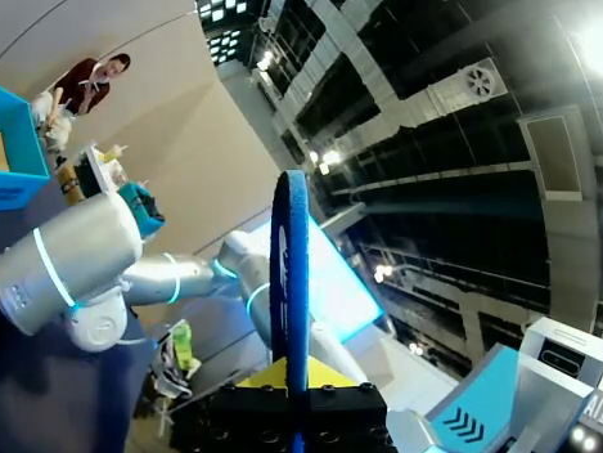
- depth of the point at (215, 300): 2040mm.
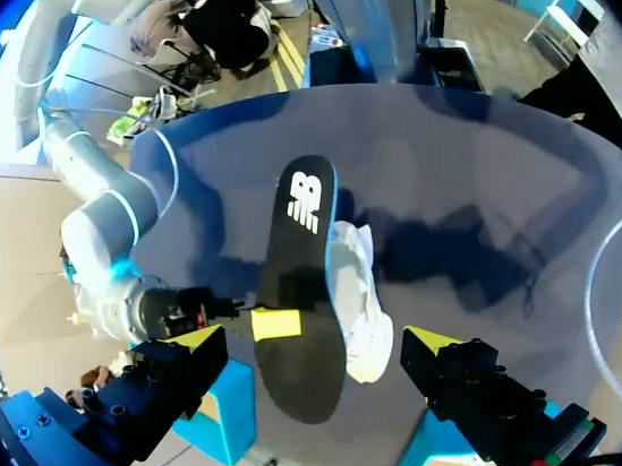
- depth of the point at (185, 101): 1678mm.
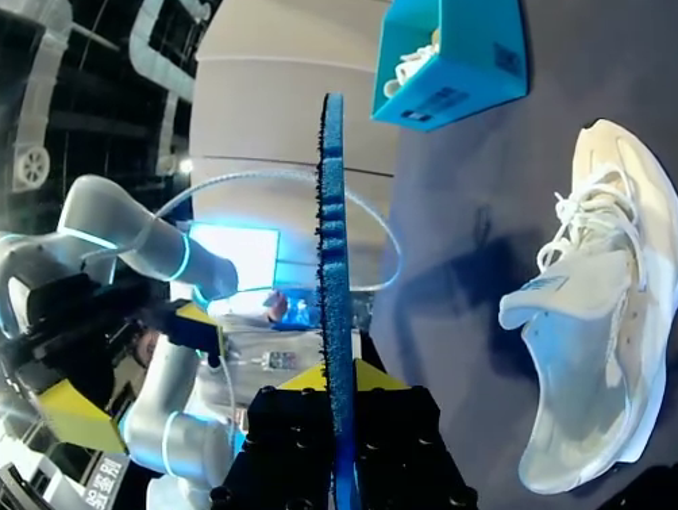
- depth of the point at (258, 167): 1809mm.
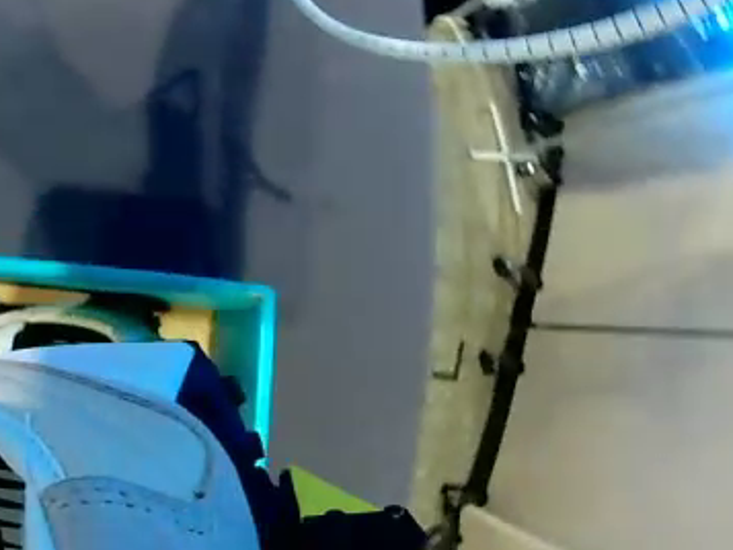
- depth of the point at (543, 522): 1148mm.
